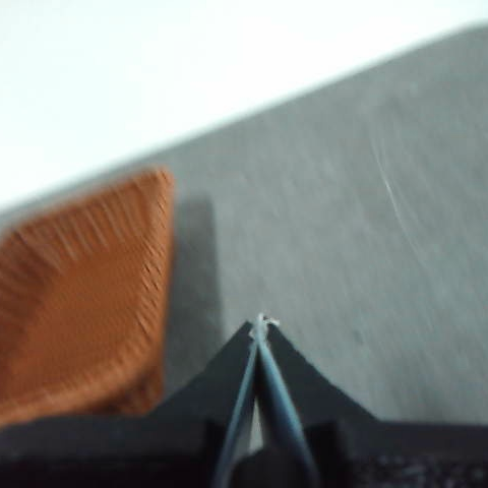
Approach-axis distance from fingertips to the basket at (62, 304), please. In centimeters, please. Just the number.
28.6

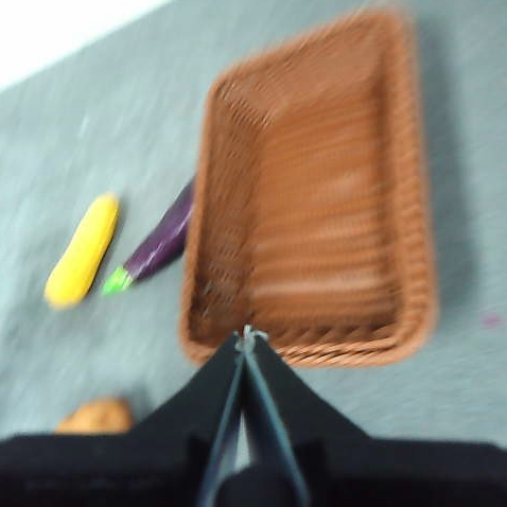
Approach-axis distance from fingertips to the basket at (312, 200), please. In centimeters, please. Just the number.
30.6

